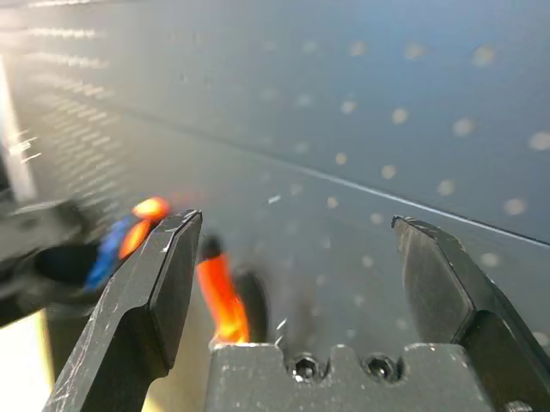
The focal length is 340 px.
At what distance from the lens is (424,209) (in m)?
0.15

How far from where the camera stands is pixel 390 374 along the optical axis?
0.203 feet

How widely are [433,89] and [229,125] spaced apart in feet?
0.41

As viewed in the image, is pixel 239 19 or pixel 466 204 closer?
pixel 466 204

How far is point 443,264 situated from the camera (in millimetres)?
93

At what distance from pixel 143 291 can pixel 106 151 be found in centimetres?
31.2

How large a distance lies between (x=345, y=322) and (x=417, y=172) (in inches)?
3.91

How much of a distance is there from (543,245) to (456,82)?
0.07 meters

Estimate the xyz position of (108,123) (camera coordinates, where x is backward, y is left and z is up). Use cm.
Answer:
(-33.3, 15.7, 8.1)

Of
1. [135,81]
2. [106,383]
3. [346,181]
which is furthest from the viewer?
[135,81]

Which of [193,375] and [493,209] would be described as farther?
[193,375]

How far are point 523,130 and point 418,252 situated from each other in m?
0.06

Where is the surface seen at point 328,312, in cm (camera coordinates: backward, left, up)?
(-20.6, -3.7, -6.5)

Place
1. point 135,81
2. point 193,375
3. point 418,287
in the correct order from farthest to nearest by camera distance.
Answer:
point 193,375 → point 135,81 → point 418,287

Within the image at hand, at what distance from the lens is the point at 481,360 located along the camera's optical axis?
80 millimetres

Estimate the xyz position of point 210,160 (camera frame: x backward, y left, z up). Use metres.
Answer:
(-0.244, 0.042, 0.032)

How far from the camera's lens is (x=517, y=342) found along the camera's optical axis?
0.07m

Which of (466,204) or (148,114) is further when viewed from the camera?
(148,114)

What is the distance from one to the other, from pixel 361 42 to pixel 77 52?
0.31 metres

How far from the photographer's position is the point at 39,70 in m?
0.42

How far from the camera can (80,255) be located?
291 mm

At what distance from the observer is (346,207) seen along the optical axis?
17.8 cm

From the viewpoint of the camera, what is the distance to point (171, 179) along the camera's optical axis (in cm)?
28.4
